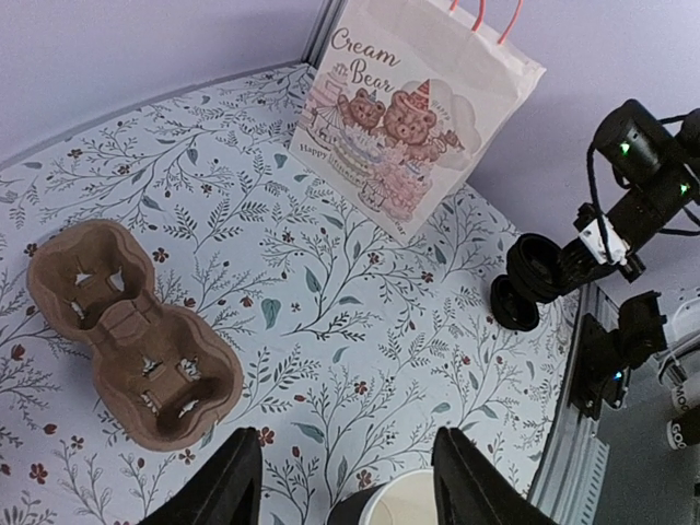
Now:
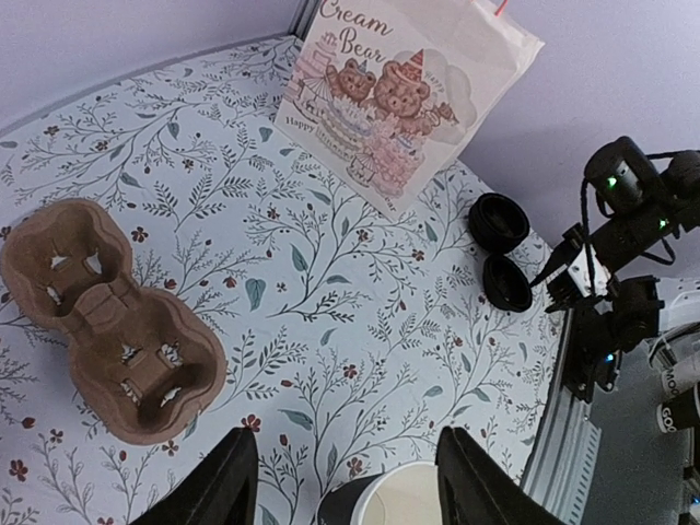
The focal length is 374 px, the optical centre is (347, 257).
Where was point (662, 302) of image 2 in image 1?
[664, 317]
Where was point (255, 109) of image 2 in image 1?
[270, 136]
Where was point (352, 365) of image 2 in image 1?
[363, 382]
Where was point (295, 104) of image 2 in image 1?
[309, 132]
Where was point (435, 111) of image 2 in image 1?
[442, 138]
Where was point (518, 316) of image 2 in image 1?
[526, 335]
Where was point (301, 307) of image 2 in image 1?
[314, 327]
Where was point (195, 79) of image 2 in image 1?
[212, 106]
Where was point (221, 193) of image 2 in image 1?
[238, 217]
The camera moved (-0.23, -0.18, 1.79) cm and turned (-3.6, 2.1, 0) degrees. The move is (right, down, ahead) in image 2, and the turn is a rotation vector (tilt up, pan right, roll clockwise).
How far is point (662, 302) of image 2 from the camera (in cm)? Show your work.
Match in image 1: (664, 317)
Lens distortion: too large to triangulate
Depth ~ 36.9 cm
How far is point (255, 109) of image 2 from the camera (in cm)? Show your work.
Match in image 1: (270, 136)
Lens distortion: too large to triangulate
Depth ~ 47.3 cm
